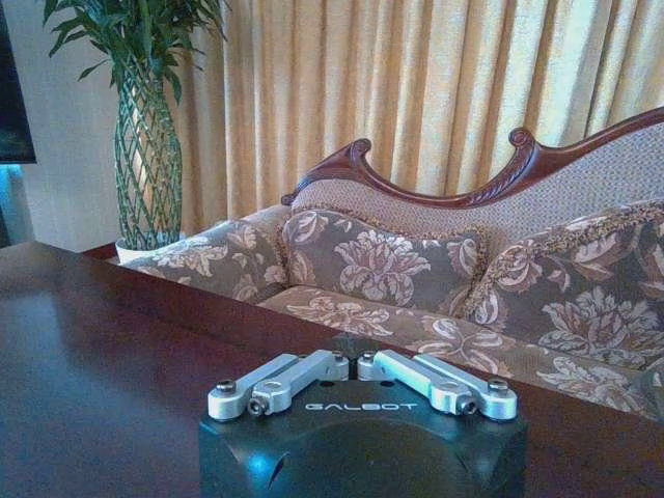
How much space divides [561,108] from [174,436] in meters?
1.871

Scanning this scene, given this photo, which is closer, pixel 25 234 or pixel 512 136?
pixel 512 136

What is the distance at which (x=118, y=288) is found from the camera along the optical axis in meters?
0.492

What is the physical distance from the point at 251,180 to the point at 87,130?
1023 millimetres

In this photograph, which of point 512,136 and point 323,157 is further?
point 323,157

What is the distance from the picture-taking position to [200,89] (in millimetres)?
2401

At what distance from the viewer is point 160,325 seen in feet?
1.364

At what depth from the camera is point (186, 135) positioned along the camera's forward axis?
2.521 metres

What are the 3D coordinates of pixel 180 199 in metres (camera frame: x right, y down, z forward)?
(-0.741, -0.262, 2.036)

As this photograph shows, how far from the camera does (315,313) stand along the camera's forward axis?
1253 mm

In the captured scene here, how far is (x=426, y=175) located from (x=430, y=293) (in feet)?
2.911

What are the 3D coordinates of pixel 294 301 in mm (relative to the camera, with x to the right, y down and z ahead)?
(-109, 163, 1334)

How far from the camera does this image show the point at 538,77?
1.673m

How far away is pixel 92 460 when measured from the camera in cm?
26.2

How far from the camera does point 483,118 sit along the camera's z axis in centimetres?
181.9

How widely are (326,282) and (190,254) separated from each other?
0.459 metres

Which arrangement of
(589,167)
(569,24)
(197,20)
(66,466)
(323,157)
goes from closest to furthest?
(66,466) → (589,167) → (569,24) → (197,20) → (323,157)

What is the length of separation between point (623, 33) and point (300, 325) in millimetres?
1847

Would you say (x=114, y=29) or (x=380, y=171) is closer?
(x=114, y=29)

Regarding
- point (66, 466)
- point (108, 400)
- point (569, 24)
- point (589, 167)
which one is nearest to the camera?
point (66, 466)

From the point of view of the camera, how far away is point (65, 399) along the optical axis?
0.313 metres

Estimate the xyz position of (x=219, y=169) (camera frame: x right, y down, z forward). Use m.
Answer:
(-0.675, -0.514, 2.535)

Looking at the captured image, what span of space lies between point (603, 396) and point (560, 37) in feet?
4.544
